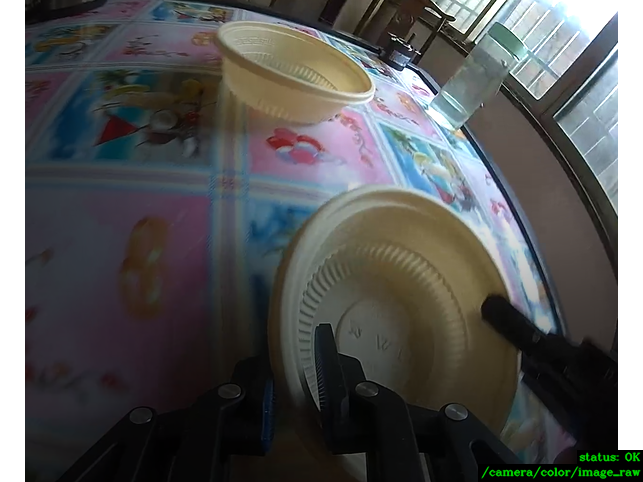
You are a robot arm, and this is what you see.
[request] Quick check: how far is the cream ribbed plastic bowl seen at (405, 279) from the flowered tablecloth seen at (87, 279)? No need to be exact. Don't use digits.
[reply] seven inches
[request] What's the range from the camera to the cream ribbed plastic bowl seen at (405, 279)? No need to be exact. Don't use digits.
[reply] seven inches
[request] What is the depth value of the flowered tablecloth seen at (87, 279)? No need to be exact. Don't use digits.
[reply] four inches
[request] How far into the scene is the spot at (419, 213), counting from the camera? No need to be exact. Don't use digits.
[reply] six inches
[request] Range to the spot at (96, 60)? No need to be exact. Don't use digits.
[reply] seven inches
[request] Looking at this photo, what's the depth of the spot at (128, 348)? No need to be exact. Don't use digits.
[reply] four inches
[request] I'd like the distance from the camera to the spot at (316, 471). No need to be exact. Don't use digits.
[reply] four inches
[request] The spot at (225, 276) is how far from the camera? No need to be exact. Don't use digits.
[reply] five inches
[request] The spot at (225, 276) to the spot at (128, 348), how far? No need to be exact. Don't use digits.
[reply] two inches
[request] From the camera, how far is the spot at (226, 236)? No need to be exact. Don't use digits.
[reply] six inches
